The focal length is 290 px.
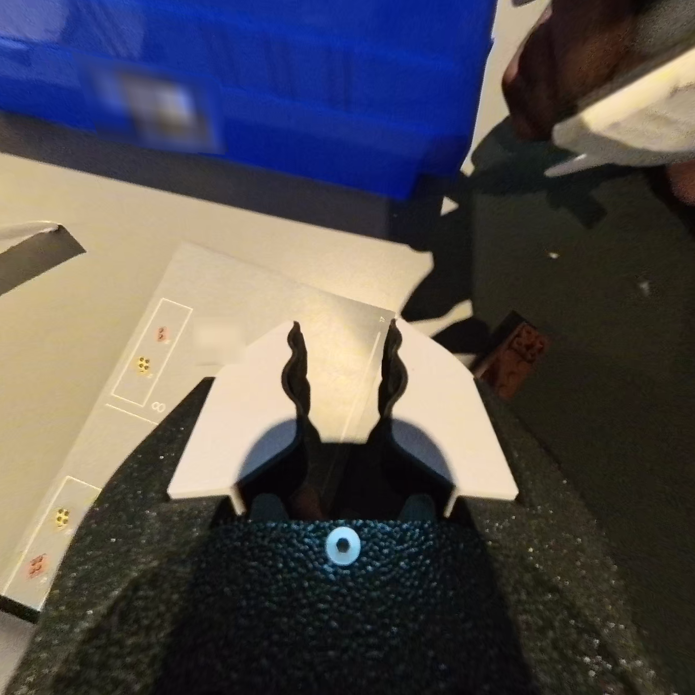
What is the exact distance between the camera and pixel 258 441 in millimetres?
71

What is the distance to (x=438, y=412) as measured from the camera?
8.0 centimetres

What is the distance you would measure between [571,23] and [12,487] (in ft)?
0.974

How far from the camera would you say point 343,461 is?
142 millimetres

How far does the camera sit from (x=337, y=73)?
0.109 meters

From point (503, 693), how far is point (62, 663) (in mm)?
58

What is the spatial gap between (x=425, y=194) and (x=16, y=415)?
0.250 metres

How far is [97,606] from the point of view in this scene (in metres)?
0.045

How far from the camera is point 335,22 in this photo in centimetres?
9.2

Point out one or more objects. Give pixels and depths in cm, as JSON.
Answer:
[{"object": "instruction booklet", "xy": [233, 297], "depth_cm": 15.8}, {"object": "brown lego build", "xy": [515, 361], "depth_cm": 13.9}]

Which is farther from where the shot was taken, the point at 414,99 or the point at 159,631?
the point at 414,99

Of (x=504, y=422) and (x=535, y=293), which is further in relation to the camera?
(x=535, y=293)

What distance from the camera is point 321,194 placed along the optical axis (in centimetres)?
17.5

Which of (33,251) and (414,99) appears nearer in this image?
(414,99)

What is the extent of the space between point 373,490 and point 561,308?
14.2 cm

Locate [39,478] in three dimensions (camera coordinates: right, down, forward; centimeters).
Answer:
(-14.9, 6.3, 14.1)

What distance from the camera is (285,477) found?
0.071 m

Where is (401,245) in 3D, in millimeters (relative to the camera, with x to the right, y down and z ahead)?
(31, -59, 170)
